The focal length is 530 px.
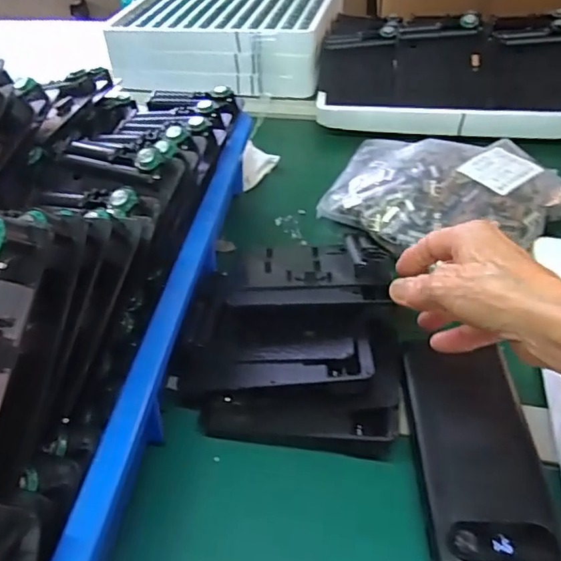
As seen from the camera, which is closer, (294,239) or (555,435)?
(555,435)

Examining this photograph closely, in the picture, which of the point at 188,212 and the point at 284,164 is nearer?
the point at 188,212

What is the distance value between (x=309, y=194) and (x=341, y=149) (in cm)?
10.7

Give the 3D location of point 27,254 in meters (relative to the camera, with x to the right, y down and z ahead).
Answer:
(-0.122, -0.013, 0.251)

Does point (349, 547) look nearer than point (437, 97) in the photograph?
Yes

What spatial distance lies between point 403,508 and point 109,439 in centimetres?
19.5

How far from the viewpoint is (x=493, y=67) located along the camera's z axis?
652 mm

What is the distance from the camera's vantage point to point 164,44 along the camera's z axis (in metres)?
0.771

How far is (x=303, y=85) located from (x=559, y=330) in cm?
58.6

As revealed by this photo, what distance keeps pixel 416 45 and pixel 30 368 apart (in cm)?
61.5

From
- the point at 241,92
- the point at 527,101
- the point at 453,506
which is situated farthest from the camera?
the point at 241,92

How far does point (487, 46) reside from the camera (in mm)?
657

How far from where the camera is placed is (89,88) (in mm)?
507

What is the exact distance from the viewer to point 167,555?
340mm

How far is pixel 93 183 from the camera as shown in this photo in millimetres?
425

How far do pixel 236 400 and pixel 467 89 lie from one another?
19.54 inches

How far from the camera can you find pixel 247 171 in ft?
2.027

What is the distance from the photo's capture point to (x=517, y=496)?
0.330 m

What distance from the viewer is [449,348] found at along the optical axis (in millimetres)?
358

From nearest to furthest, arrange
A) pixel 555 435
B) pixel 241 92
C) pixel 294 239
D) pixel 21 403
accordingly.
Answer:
pixel 21 403, pixel 555 435, pixel 294 239, pixel 241 92

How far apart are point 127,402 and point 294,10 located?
70.0 centimetres

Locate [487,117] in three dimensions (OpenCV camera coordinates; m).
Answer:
(0.246, -0.196, 0.628)

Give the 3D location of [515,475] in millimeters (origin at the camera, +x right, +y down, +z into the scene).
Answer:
(139, 113, 337)
